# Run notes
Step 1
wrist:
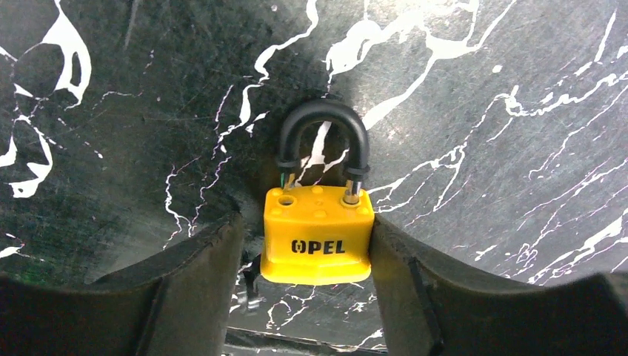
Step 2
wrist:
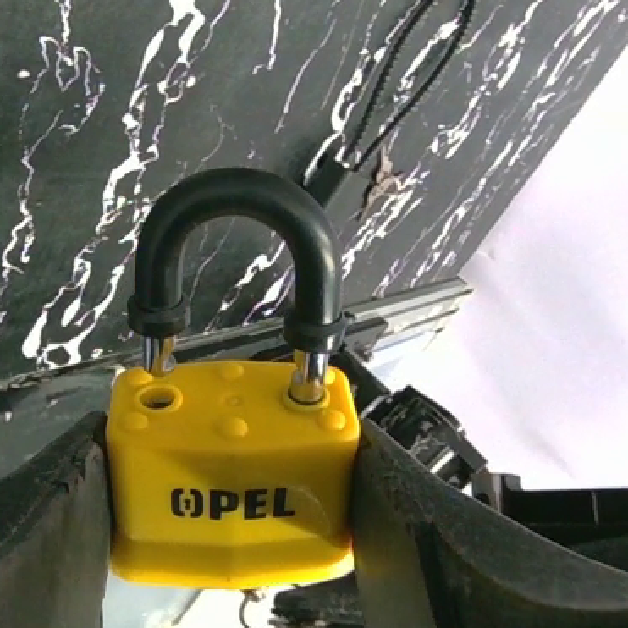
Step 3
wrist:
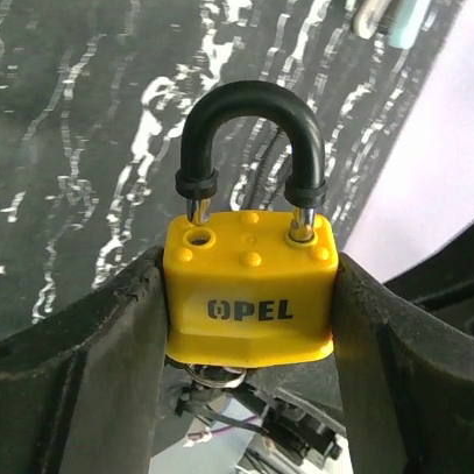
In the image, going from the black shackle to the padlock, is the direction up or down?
down

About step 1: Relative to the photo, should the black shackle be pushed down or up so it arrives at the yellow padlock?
down

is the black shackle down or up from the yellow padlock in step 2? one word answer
up

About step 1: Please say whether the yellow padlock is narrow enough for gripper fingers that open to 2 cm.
no

